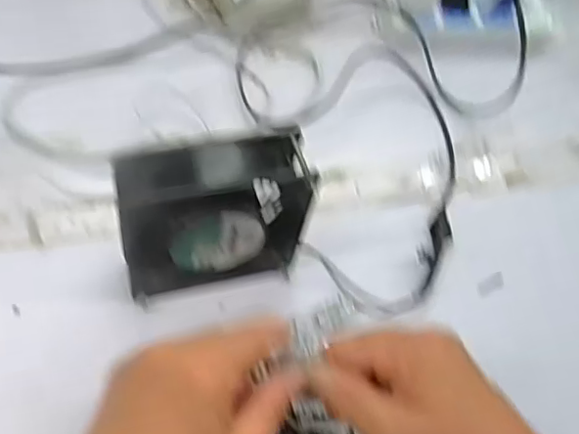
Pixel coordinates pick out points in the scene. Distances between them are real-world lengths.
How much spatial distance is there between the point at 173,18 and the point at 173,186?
30.9 cm

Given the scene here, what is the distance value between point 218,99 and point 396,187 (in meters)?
0.171

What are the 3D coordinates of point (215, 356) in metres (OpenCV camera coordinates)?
(-0.033, 0.062, 0.259)

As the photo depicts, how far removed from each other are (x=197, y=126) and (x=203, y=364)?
0.277 meters

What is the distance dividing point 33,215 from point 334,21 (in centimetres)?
36.8

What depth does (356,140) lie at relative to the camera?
0.522 meters

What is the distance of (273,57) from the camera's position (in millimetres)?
569

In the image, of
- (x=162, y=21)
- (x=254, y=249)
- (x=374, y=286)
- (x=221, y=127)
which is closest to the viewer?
(x=254, y=249)

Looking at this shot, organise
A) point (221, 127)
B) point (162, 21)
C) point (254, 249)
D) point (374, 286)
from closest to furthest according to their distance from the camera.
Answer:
point (254, 249) < point (374, 286) < point (221, 127) < point (162, 21)

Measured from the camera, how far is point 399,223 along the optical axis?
1.567 ft

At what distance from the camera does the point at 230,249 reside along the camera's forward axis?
38.7 centimetres

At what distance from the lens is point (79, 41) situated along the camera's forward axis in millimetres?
565

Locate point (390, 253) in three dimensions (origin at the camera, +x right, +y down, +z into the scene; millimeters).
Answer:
(75, 27, 455)

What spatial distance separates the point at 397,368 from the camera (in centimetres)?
28.5

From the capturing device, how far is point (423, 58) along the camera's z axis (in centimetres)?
58.1

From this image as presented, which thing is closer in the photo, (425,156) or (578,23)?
(425,156)

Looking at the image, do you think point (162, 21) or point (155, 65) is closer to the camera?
point (155, 65)

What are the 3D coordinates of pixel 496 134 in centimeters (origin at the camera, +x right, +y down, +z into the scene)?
(18.3, -7.4, 54.9)

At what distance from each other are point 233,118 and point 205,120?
24mm

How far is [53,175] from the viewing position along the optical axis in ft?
1.491

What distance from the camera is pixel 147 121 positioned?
1.603 ft

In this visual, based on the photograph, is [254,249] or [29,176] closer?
[254,249]

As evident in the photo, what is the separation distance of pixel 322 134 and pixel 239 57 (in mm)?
121
